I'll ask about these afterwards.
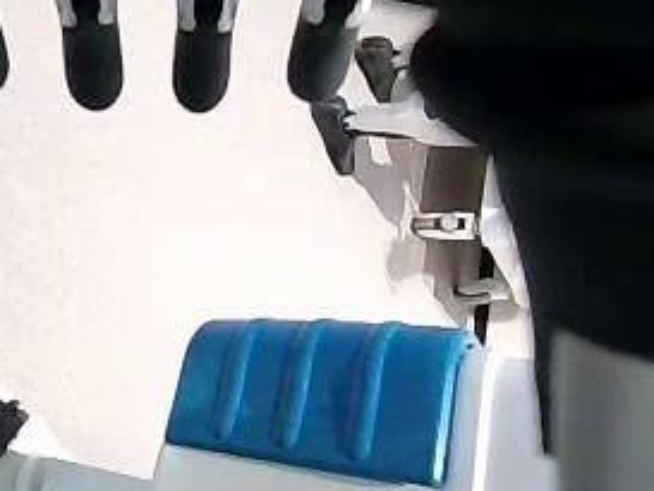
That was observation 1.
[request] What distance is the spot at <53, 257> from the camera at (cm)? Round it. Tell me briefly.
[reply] 71cm, roughly.
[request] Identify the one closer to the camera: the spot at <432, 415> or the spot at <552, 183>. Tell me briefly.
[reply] The spot at <552, 183>, it seems.
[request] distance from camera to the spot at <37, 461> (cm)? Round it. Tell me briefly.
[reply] Approximately 50cm.
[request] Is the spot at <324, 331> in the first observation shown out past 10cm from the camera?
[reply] Yes.
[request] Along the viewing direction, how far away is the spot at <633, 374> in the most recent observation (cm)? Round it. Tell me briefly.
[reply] Approximately 7cm.
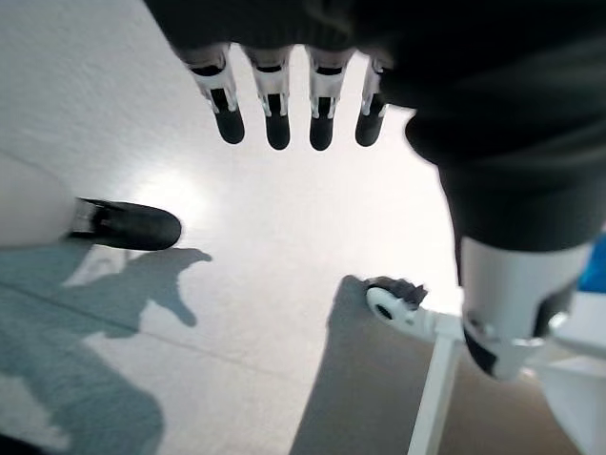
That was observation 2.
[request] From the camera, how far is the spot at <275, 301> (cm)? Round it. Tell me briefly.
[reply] Roughly 53cm.
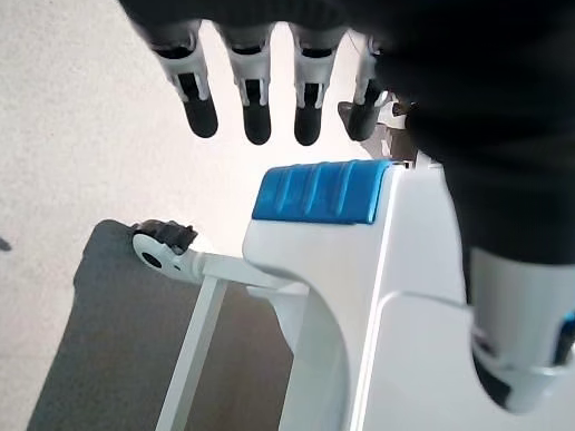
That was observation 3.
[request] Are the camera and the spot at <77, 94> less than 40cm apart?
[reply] No.
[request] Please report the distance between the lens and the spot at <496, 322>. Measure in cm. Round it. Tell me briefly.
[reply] Close to 7cm.
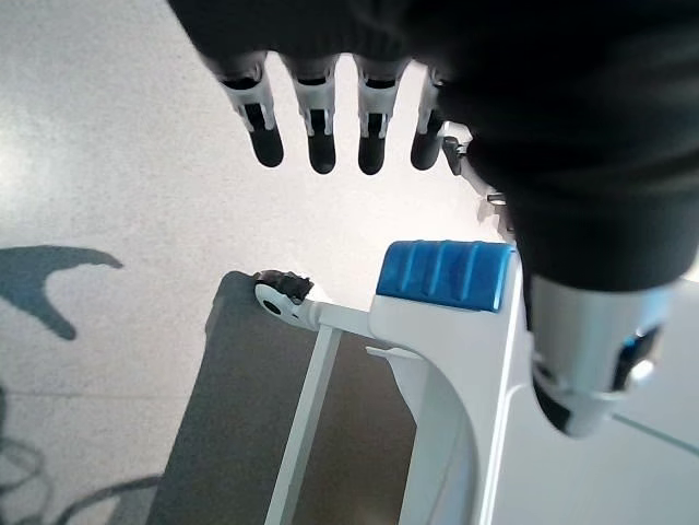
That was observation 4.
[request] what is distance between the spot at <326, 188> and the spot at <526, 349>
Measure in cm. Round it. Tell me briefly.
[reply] Close to 61cm.
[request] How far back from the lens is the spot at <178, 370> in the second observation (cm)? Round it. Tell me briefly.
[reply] 47cm, roughly.
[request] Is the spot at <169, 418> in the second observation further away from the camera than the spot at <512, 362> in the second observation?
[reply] Yes.
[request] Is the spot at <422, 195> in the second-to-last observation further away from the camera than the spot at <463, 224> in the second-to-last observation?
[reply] Yes.
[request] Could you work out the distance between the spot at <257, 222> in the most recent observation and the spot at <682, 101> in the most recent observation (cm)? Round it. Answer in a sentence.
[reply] I get 64cm.
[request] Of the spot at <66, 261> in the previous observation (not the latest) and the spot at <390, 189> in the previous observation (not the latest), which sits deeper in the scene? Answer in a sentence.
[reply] The spot at <66, 261> in the previous observation (not the latest) lies farther out.
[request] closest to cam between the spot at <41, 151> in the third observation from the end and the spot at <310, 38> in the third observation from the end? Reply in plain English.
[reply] the spot at <310, 38> in the third observation from the end
